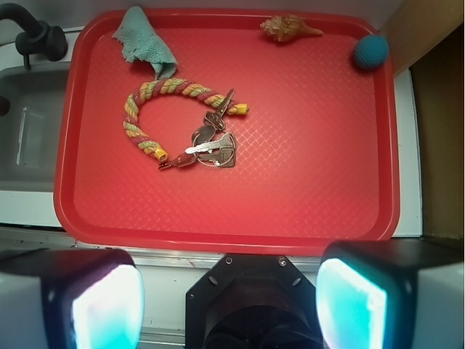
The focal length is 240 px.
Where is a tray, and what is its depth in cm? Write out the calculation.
Location: (290, 188)
Edges: (62, 125), (396, 136)
Size in pixels = √((396 - 62)² + (136 - 125)²) = 334 px
Real size ≈ 41.8 cm
Depth = focal length × real size / size in pixels = 240 × 41.8 / 334 = 30.0 cm
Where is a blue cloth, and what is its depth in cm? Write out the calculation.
Location: (145, 40)
Edges: (125, 60), (158, 36)
Size in pixels = √((158 - 125)² + (60 - 36)²) = 41 px
Real size ≈ 5.0 cm
Depth = focal length × real size / size in pixels = 240 × 5.0 / 41 = 29.3 cm
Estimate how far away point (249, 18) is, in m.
0.30
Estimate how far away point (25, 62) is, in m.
0.32
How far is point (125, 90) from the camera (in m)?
0.31
